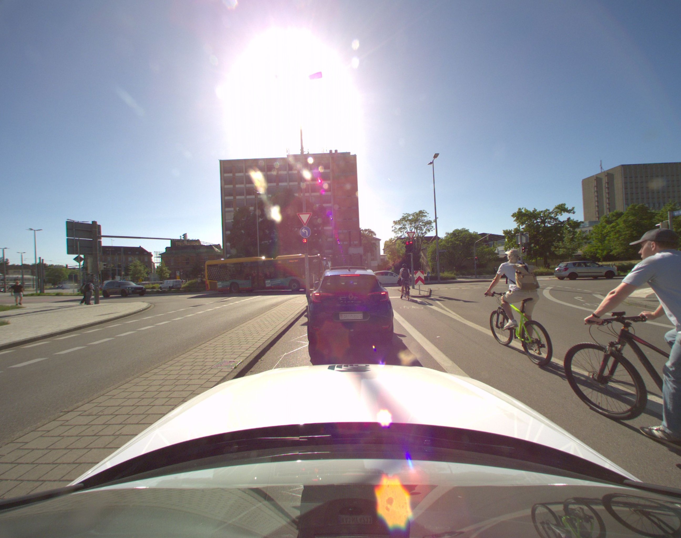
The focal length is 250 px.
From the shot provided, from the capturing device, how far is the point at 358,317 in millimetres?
5172

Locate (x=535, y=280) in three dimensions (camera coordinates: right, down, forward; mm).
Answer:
(3020, 202, 4051)

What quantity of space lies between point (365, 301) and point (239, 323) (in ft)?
14.7

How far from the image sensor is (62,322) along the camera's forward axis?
32.4ft

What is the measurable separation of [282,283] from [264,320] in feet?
48.3

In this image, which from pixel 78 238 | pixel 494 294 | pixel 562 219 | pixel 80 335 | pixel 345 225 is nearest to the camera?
pixel 494 294

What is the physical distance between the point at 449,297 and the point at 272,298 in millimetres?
9731

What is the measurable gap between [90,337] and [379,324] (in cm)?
804

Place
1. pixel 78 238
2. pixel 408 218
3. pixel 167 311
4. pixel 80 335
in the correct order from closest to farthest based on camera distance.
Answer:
pixel 80 335 → pixel 167 311 → pixel 78 238 → pixel 408 218

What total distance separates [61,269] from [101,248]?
185ft

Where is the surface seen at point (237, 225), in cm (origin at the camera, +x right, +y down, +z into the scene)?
(-2168, -830, 5132)

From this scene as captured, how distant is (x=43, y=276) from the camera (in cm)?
5364

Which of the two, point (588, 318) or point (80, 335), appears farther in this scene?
point (80, 335)

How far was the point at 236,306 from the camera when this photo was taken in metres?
11.9

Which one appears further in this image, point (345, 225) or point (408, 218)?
point (345, 225)

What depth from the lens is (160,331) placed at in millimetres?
7132

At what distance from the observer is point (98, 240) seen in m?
19.7

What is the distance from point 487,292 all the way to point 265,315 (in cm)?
622

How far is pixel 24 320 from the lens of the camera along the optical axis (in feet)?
38.2

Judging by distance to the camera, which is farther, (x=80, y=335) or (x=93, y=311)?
(x=93, y=311)

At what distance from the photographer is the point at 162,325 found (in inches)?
325

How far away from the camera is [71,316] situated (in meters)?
12.1

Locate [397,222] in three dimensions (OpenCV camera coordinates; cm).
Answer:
(1415, -1198, 6901)
